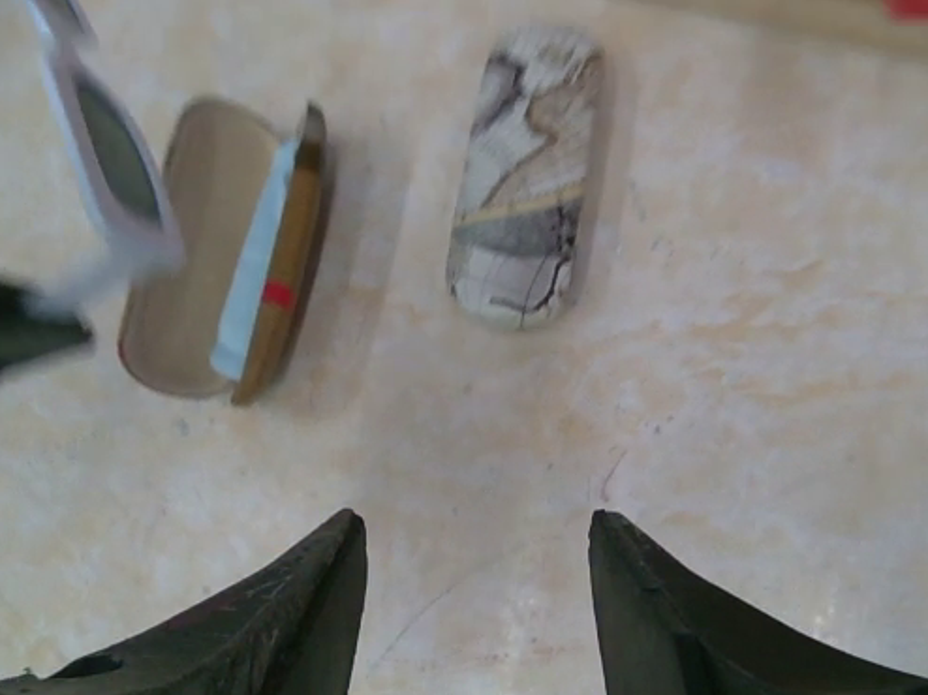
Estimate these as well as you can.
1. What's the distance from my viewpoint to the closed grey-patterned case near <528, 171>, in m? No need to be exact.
Approx. 0.35 m.
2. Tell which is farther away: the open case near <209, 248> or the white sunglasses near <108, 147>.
The open case.
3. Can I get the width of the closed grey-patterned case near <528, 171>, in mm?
Approx. 59 mm.
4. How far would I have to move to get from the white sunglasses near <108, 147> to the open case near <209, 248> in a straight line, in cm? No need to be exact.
Approx. 17 cm.
